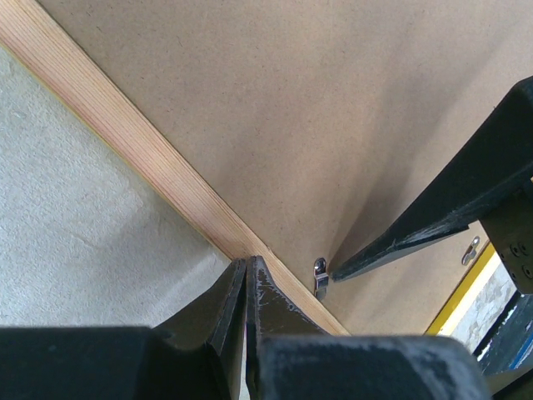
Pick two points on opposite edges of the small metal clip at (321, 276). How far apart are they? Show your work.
Physical size ≈ 2.3 cm
Edge pixels: (321, 257), (321, 299)
Size in the image = 299 - 257 = 42 px
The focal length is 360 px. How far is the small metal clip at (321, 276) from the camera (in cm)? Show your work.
Distance = focal length * physical size / size in the image = 360 * 2.3 / 42 = 19.7 cm
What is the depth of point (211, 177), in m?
0.14
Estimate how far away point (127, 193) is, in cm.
13.9
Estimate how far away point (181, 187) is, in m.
0.13
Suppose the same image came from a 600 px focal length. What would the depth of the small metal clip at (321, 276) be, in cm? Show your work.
Distance = focal length * physical size / size in the image = 600 * 2.3 / 42 = 32.9 cm
